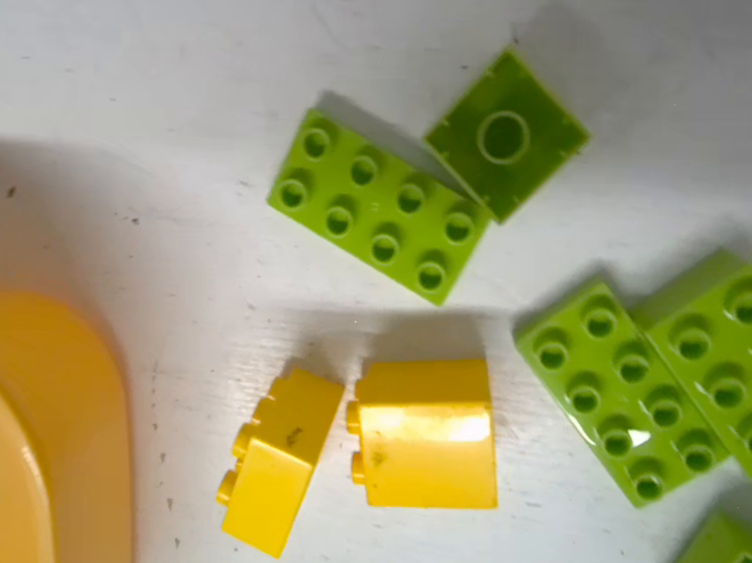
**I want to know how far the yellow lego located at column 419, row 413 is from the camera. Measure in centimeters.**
17.3 cm

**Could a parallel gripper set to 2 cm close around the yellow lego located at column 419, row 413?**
No

